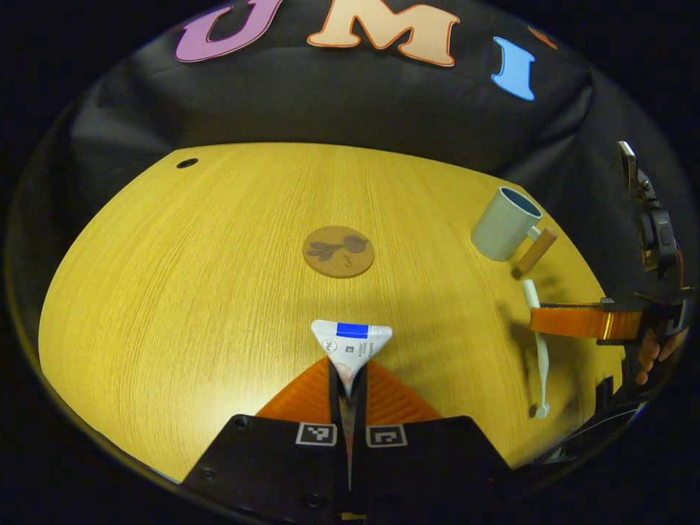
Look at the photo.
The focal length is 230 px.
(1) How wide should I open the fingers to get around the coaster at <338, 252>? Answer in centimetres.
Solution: About 8.1 centimetres
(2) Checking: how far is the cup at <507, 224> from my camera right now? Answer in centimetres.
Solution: About 25.7 centimetres
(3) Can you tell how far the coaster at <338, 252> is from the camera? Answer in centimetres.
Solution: About 26.3 centimetres
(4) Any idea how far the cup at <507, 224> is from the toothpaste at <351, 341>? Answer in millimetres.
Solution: About 267 millimetres
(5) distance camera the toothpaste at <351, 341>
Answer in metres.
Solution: About 0.133 metres
